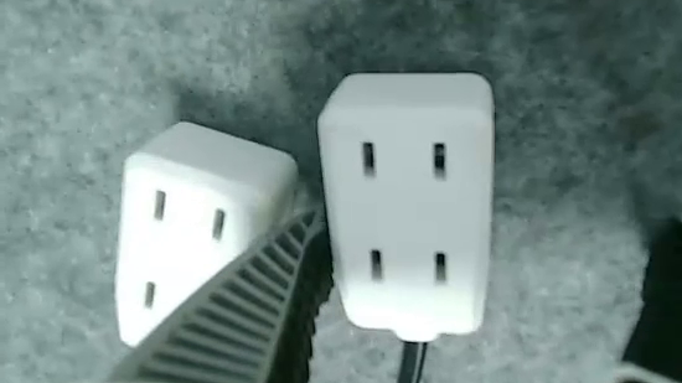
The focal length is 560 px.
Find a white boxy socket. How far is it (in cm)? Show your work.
Location: (407, 197)
Edges: (331, 246), (490, 246)
Apparent size = 490 - 331 = 159 px
True size ≈ 3.3 cm
Depth = focal length × true size / apparent size = 560 × 3.3 / 159 = 11.6 cm
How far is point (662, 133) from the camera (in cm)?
11.7
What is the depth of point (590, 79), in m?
0.115
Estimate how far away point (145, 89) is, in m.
0.132
